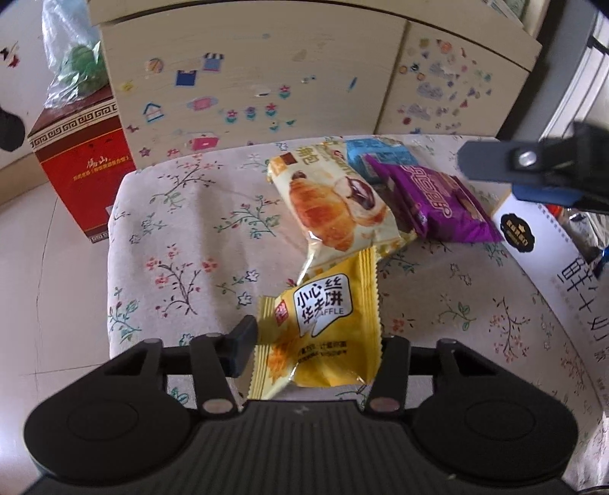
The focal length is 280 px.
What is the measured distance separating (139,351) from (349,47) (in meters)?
0.28

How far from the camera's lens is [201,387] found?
68mm

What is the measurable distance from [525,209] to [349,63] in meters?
0.21

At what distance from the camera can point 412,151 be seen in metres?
0.30

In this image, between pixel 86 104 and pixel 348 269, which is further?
pixel 86 104

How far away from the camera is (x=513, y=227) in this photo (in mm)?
207

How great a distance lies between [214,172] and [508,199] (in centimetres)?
27.1

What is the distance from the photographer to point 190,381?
5.59 inches

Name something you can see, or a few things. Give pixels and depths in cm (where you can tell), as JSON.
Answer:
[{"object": "red carton", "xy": [84, 160], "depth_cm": 35.3}, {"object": "purple snack packet", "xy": [434, 198], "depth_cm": 19.9}, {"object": "blue packet", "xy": [377, 152]}, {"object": "yellow waffle packet", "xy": [324, 320], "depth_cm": 12.9}, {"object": "cream cabinet", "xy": [247, 76], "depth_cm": 20.8}, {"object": "croissant packet", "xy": [331, 206], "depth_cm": 17.1}]

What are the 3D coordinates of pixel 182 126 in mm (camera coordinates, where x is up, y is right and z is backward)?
(119, -109, -227)

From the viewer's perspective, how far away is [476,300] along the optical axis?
19.1cm

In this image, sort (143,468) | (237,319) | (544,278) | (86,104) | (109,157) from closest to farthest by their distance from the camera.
(143,468) → (237,319) → (544,278) → (86,104) → (109,157)

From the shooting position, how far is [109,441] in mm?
41

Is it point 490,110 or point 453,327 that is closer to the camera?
point 453,327

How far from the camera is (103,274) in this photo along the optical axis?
471 mm

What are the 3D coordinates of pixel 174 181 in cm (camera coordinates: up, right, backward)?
(6.7, -11.5, -23.3)

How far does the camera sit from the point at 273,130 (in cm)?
26.6

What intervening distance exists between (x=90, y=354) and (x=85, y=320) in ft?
0.23
